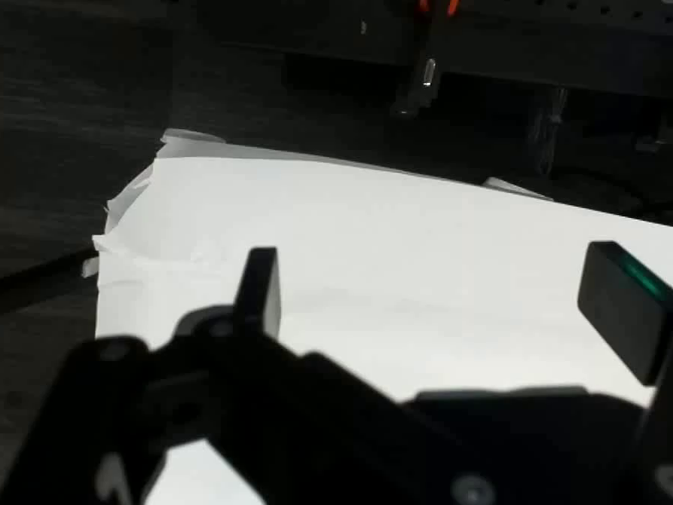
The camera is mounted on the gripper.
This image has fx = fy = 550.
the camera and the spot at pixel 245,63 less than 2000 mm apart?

yes

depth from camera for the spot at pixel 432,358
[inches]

Around 18.2 in.

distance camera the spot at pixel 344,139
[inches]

48.7 in from the camera.

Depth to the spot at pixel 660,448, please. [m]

0.070 m.

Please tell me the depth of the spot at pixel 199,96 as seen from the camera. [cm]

About 125.1 cm.

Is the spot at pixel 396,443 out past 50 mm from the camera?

yes

